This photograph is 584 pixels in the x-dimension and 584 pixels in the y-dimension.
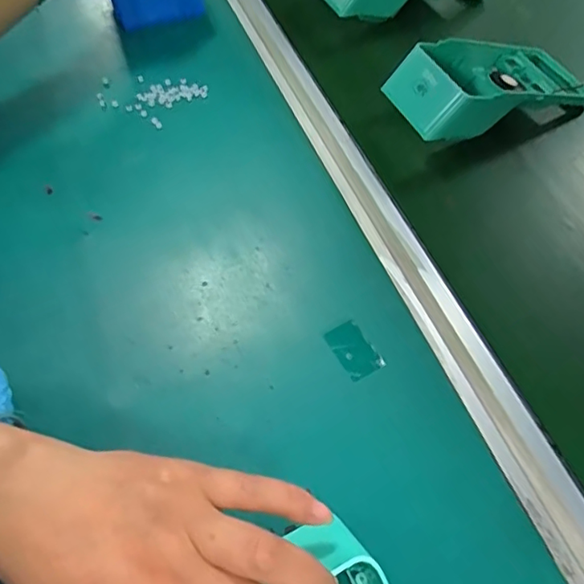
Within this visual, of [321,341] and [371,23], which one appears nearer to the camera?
[321,341]

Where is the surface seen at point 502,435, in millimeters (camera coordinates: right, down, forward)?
(129, 88, 335)

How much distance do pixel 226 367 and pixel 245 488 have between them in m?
0.126

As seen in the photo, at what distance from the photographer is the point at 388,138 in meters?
0.472

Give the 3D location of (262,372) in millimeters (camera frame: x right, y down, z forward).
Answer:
(-19, 51, 350)

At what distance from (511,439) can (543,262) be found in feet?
2.115

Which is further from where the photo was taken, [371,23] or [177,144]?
[371,23]

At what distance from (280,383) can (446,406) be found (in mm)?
105

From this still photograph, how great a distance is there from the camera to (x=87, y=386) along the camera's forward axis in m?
0.342

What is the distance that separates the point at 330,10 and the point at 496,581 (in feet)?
1.693

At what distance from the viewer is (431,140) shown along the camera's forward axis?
1.471 ft

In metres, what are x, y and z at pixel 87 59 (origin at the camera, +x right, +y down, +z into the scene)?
(-0.194, -0.221, 0.519)

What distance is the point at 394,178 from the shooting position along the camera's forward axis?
0.448 m

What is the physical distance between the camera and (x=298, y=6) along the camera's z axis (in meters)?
0.585

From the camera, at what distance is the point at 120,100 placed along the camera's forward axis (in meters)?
0.497

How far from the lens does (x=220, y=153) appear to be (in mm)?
456

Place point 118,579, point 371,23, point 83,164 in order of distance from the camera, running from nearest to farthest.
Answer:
point 118,579, point 83,164, point 371,23

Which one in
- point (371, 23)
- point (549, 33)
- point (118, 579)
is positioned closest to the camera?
point (118, 579)

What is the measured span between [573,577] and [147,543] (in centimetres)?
22.6

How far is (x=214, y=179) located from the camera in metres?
0.440

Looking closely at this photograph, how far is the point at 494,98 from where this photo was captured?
435 mm

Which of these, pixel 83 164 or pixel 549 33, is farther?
pixel 549 33

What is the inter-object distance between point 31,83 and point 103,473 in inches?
15.78
